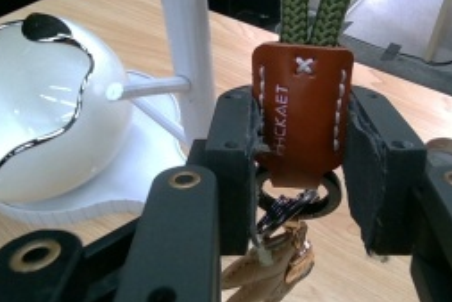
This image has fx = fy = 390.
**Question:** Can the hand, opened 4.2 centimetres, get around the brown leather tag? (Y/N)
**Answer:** Y

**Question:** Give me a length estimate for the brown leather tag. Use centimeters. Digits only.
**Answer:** 3.5

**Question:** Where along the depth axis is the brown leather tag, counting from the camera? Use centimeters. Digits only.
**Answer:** 9.1

